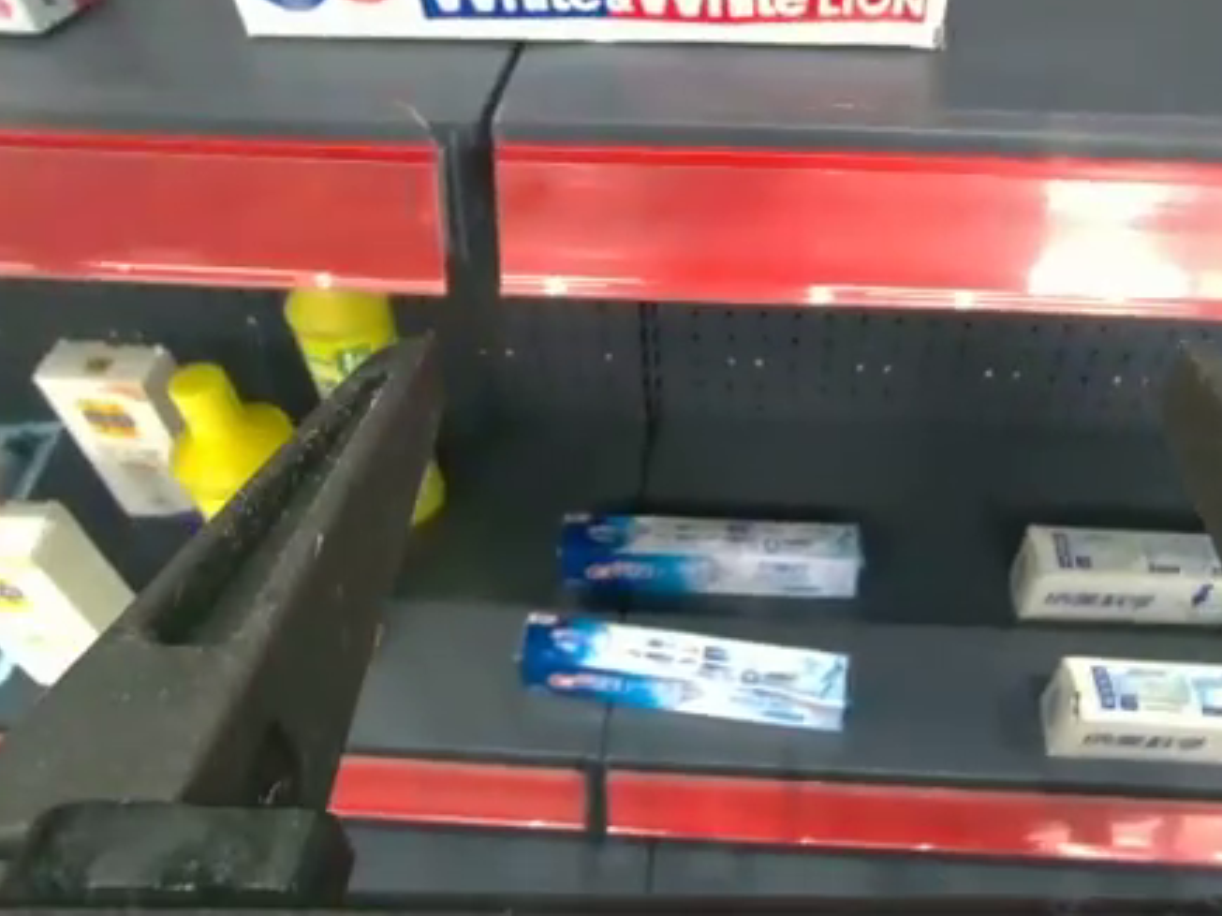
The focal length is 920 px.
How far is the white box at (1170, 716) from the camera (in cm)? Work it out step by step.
Real span ≈ 5.8 cm
Endpoints: (1168, 758), (1173, 663)
Apparent span = √((1173 - 1168)² + (758 - 663)²) = 95 px
Depth = focal length · real span / apparent span = 920 · 5.8 / 95 = 56.2 cm
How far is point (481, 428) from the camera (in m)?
0.718
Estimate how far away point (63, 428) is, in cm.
70.6
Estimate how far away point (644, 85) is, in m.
0.258
